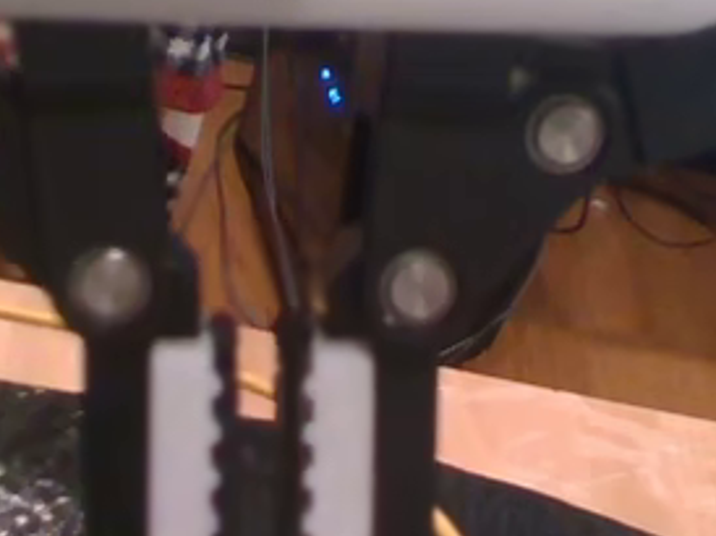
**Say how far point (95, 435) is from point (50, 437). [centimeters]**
That's roughly 36.6 cm.

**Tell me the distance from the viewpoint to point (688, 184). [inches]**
Somewhere near 101.9 in.

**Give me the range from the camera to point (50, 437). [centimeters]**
It's roughly 51.0 cm from the lens.

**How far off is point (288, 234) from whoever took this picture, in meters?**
Its depth is about 2.045 m.

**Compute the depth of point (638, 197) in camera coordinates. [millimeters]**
I'd say 2506 mm.

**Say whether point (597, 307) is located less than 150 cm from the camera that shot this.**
no

